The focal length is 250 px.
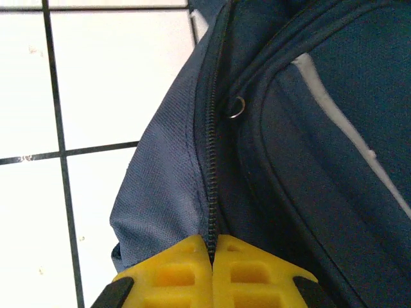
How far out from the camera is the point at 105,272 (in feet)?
0.515

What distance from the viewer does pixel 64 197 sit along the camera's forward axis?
0.158m

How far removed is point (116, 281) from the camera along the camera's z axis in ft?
0.205

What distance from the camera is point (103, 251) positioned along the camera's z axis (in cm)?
15.8

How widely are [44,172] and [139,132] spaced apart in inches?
2.51

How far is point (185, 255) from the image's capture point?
0.246 ft

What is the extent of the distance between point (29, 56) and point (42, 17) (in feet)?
0.096

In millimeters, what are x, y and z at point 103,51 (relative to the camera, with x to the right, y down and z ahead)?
(-70, -73, 175)

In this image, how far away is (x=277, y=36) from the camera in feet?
0.586

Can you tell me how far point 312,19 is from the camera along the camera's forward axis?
17.9 cm

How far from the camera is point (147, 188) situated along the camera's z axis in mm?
117

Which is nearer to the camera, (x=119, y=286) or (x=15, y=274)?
(x=119, y=286)

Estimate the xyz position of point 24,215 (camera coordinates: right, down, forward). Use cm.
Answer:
(-10.9, 3.5, 15.2)

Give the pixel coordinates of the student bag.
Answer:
[308,167]

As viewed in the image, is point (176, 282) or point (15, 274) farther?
point (15, 274)

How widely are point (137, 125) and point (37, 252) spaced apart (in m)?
0.098

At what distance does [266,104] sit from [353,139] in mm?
63
